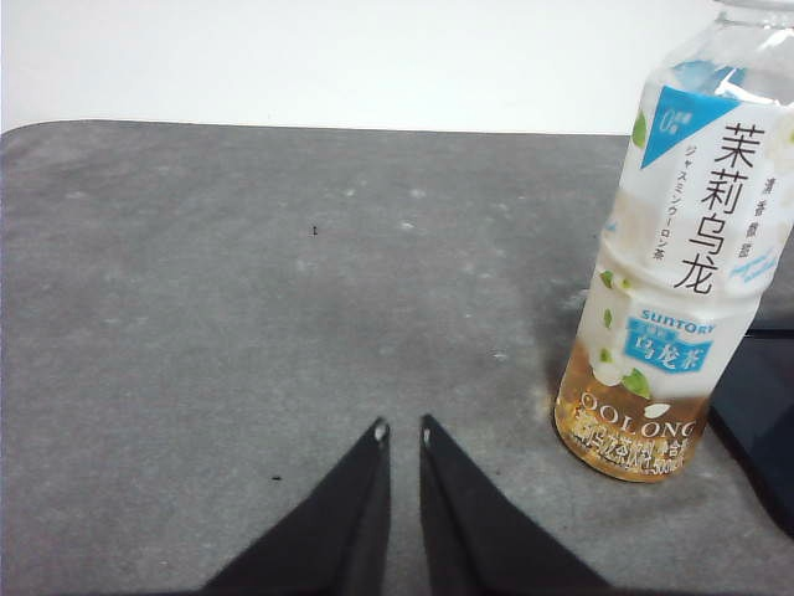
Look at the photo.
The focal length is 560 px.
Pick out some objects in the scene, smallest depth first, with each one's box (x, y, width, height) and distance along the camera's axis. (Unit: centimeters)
- plastic tea bottle: [555, 0, 239, 482]; 19.1 cm
- black plastic object: [711, 322, 83, 216]; 30.1 cm

